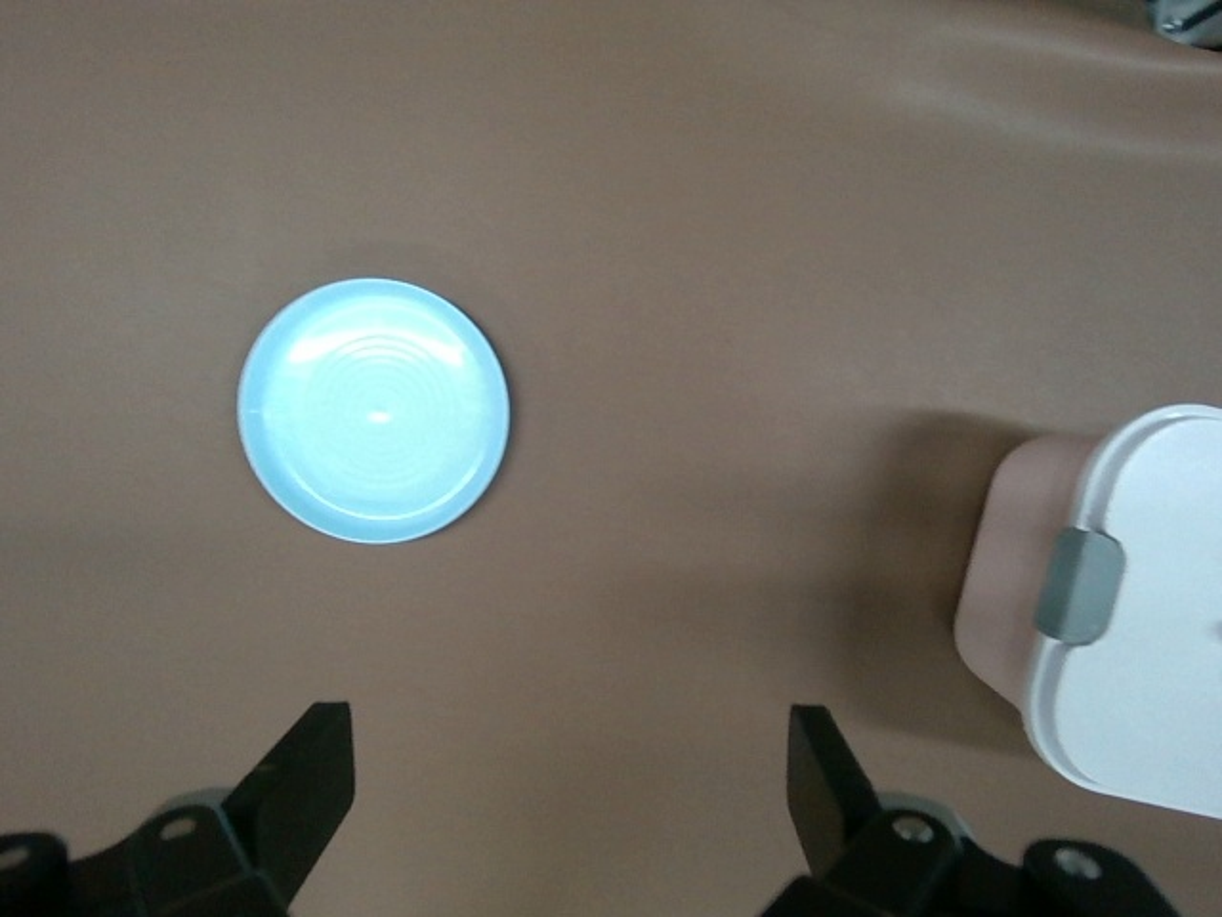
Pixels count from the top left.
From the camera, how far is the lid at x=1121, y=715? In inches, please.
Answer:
Approximately 17.0 in.
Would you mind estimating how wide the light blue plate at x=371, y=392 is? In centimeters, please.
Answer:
My estimate is 18.7 cm.
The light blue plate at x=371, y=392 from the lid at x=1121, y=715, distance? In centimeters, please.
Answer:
About 52.3 cm.
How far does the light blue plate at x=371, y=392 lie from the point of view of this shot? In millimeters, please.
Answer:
About 529 mm from the camera.
